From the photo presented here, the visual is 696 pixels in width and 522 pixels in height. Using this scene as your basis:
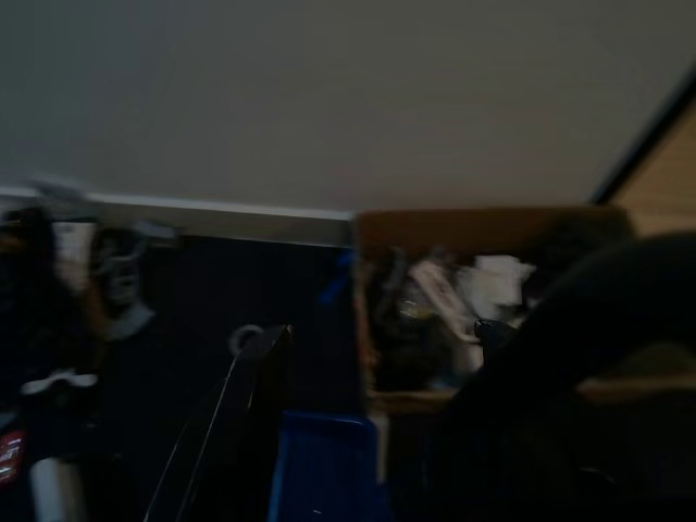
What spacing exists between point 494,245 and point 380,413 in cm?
31.1

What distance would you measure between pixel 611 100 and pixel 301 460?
0.598m

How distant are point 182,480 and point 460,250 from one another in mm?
665

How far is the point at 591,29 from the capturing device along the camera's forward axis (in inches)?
17.17

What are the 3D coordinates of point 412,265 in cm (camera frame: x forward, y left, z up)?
(65.2, -10.1, -1.6)

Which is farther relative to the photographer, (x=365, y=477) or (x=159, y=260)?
(x=159, y=260)

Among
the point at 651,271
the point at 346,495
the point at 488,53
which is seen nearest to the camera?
the point at 651,271

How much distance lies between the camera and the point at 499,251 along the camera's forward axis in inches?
27.81

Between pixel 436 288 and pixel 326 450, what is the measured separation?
275mm

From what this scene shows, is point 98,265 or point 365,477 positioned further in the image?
point 98,265

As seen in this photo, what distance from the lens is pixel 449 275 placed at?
25.29 inches

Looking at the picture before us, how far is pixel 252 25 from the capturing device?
0.464m

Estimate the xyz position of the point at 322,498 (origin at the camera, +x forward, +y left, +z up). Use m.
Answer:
(0.593, 0.029, -0.327)

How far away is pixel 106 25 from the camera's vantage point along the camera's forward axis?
1.580ft

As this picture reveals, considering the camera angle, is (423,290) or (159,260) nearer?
(423,290)

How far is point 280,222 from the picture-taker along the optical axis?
0.742 meters

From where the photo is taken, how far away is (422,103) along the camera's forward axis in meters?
0.523

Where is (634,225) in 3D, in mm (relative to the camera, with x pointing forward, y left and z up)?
(621, -410, 41)

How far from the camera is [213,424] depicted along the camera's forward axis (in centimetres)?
7.5

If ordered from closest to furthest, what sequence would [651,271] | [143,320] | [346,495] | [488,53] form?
[651,271]
[488,53]
[346,495]
[143,320]

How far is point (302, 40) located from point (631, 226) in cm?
51.2

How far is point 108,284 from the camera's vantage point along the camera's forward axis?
29.14 inches

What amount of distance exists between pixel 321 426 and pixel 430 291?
0.243 meters
